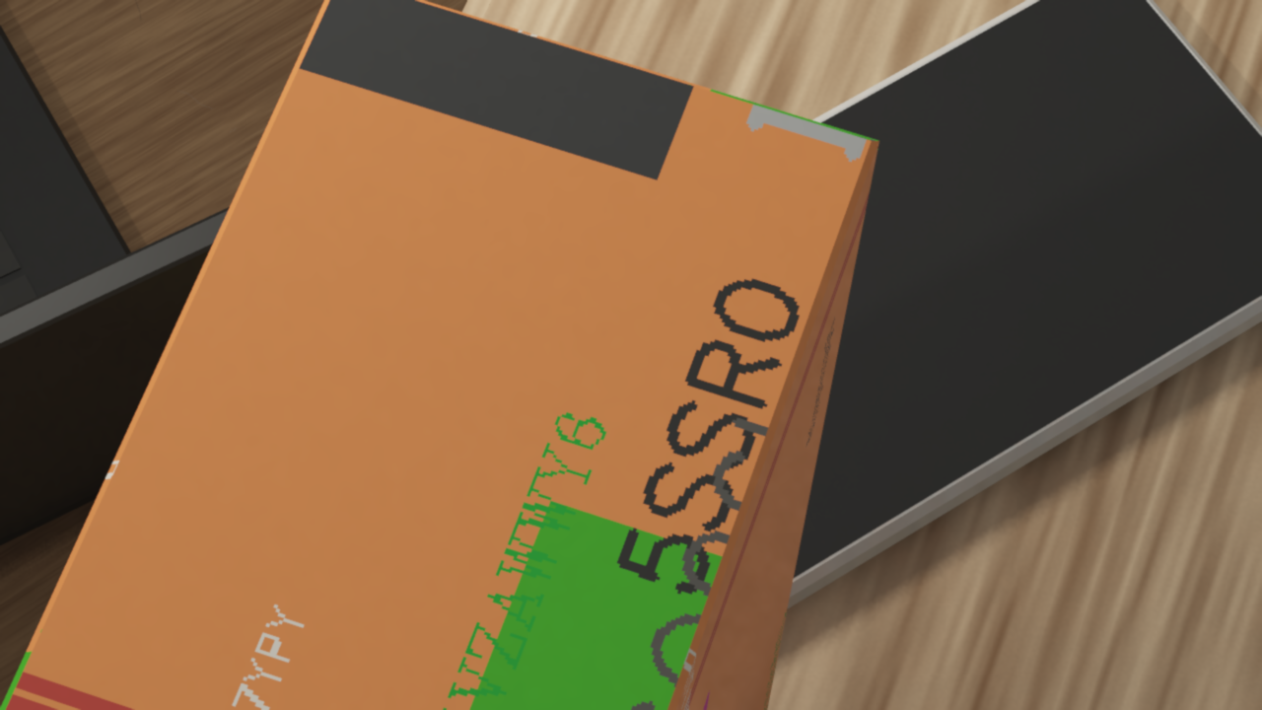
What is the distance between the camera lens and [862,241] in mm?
580

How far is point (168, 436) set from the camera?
1.176 feet

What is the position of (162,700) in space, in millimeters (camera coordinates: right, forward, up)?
(-49, 345, -36)

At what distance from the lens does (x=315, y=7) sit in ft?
3.641

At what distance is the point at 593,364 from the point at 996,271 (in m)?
0.225

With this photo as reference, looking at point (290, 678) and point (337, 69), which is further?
point (337, 69)

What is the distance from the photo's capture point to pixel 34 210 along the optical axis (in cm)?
105.7

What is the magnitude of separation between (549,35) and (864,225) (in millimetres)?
71

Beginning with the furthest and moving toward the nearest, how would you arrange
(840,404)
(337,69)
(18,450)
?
(18,450)
(840,404)
(337,69)

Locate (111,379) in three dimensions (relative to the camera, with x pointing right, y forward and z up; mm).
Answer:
(-141, 902, -7)

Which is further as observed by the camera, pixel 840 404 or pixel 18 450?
pixel 18 450

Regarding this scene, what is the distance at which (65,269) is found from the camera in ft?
3.438

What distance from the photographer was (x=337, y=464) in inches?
14.07

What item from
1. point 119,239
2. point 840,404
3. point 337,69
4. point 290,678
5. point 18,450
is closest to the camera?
point 290,678

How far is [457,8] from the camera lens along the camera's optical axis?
111.1 centimetres

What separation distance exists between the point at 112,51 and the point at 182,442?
0.759m

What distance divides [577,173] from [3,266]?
0.698 metres

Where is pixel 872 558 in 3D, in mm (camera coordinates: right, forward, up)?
(41, 562, -34)

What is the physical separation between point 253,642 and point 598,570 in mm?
37

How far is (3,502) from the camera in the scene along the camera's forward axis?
968mm

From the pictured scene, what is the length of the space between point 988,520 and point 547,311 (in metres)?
0.213

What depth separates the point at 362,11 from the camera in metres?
0.384
